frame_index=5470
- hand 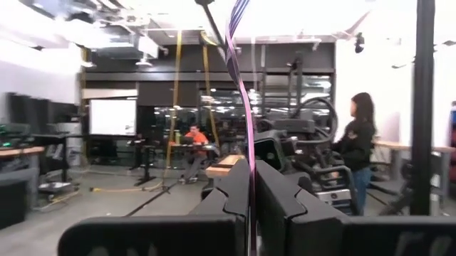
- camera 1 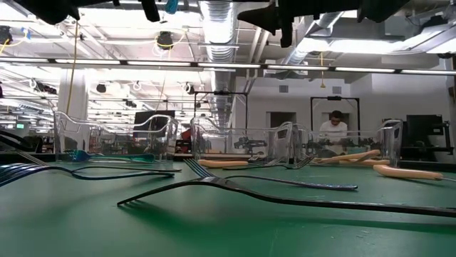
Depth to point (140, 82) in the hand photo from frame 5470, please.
It's roughly 465 centimetres from the lens.
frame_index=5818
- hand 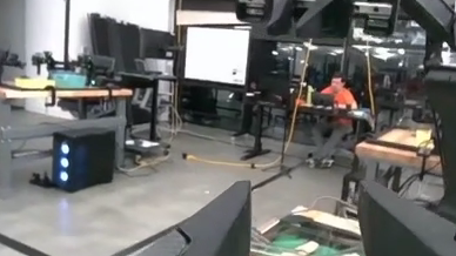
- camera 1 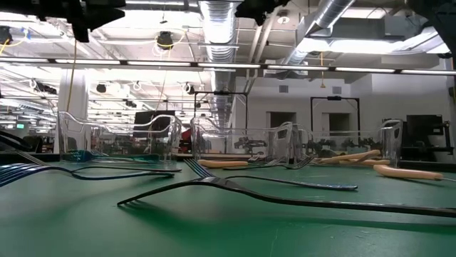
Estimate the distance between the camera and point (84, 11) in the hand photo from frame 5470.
309 centimetres or so.
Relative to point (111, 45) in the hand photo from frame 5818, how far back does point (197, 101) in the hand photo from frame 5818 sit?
It's 193 centimetres deeper.
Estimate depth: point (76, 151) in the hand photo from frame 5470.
It's 413 centimetres away.
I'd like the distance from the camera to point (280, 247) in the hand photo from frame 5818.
Roughly 73 centimetres.
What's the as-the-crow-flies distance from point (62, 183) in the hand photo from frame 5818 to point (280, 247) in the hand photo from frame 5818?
~291 centimetres
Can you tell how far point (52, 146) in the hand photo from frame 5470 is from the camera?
353 centimetres from the camera.
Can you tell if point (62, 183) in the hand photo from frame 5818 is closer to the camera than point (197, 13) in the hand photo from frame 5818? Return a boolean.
True
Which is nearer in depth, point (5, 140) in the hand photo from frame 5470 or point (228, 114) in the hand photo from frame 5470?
Looks like point (5, 140) in the hand photo from frame 5470.
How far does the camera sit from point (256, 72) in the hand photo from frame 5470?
About 463 centimetres from the camera.
